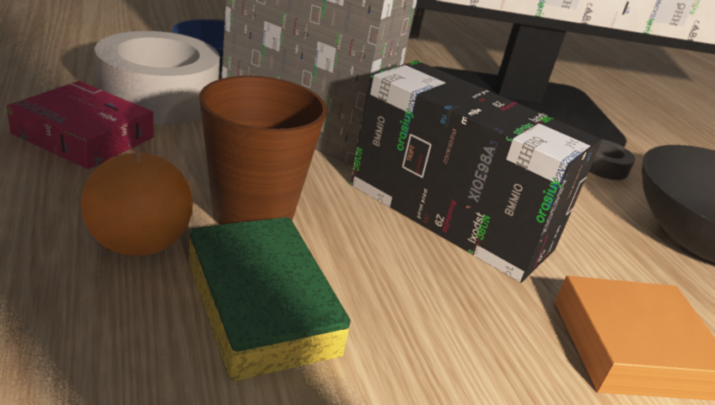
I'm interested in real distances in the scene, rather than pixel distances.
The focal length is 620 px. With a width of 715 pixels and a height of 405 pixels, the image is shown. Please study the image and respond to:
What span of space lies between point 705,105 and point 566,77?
20.4cm

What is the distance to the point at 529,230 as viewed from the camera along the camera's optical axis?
0.447m

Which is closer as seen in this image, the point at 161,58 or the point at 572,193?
the point at 572,193

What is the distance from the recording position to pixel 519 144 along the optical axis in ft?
1.409

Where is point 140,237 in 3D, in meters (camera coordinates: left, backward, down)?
(0.135, -0.389, 0.022)

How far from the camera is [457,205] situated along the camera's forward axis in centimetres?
48.0

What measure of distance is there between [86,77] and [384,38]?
12.56 inches

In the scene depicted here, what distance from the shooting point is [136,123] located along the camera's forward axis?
526 millimetres

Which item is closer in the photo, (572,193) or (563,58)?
(572,193)

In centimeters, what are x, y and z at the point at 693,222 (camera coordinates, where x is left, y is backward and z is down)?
(-26.8, -49.7, 1.6)

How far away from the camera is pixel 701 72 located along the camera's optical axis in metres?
1.037

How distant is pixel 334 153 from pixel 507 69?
0.277 metres

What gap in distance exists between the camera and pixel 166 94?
0.563m

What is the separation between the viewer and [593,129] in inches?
28.32

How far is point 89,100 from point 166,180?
0.627 ft

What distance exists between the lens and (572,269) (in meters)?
0.494

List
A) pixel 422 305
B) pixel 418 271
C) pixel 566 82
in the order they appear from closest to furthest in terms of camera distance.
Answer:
pixel 422 305 → pixel 418 271 → pixel 566 82
